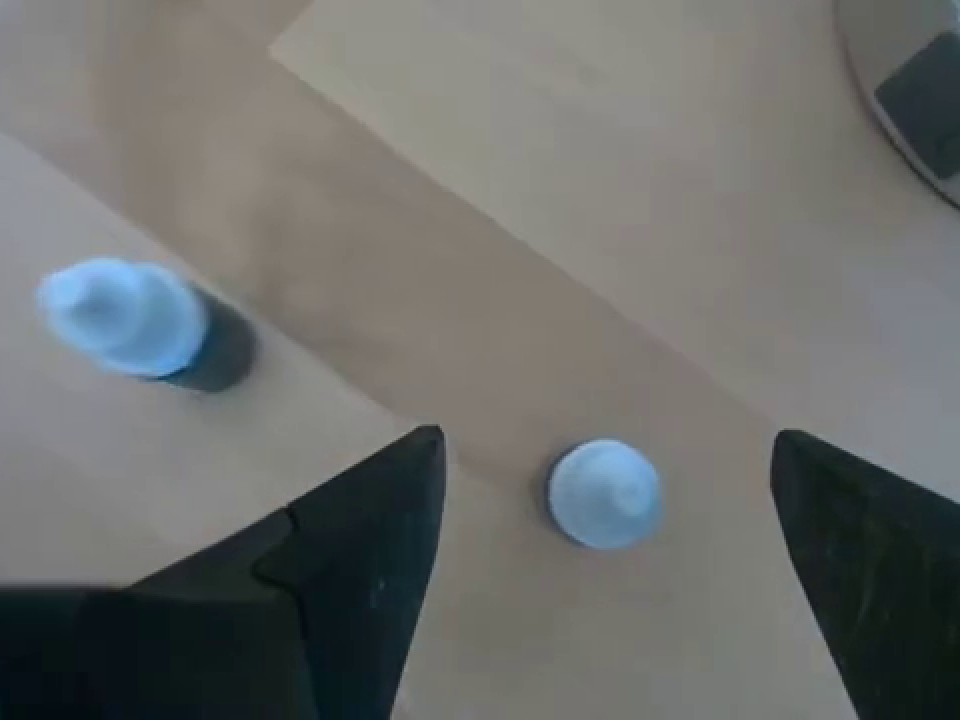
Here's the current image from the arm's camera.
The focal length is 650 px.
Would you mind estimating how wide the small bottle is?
roughly 25 mm
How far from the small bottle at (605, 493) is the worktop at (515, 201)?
~70 mm
